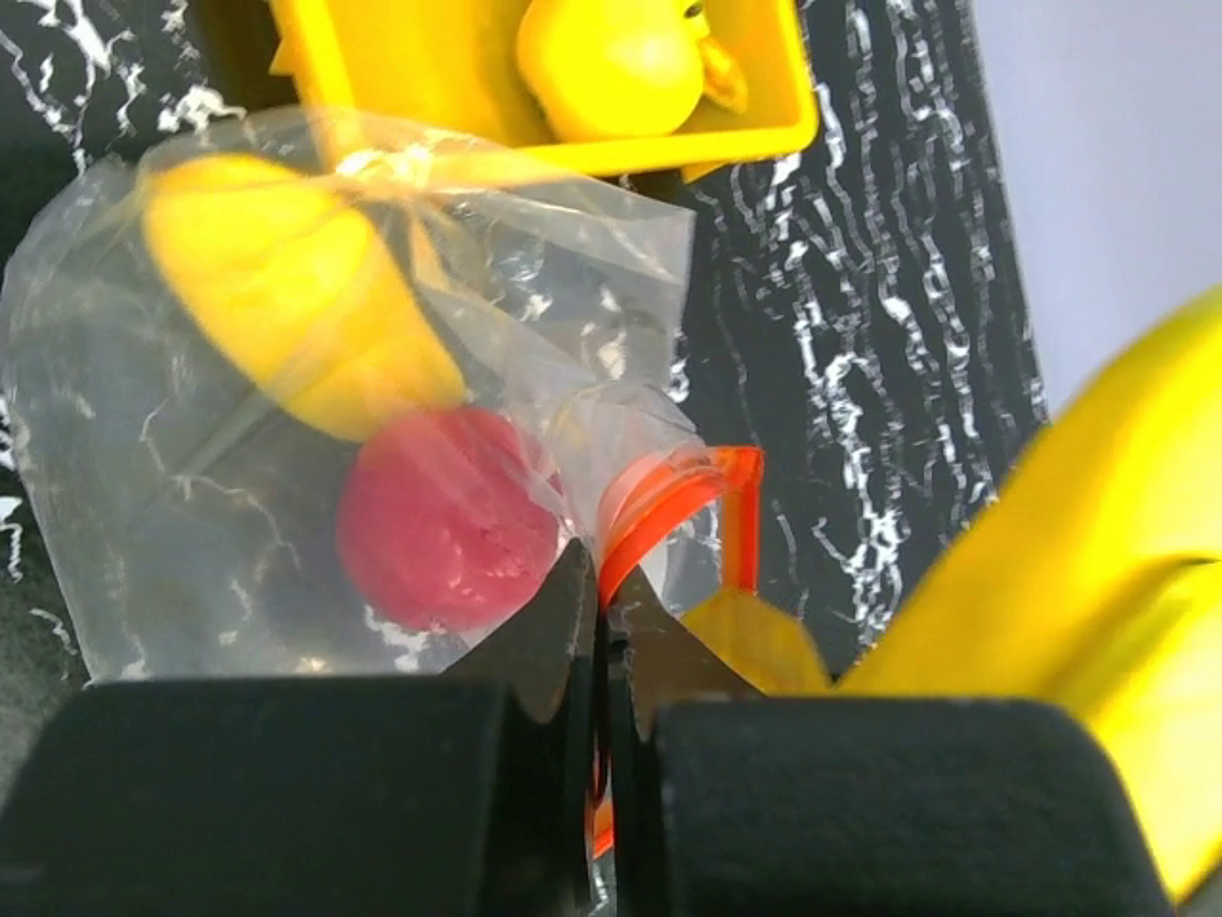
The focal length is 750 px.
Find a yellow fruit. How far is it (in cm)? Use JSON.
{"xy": [281, 272], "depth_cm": 23.3}
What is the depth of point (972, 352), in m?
0.566
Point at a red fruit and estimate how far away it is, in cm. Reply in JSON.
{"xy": [447, 545], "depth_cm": 23.2}
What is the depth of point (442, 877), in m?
0.030
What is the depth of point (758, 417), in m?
0.433
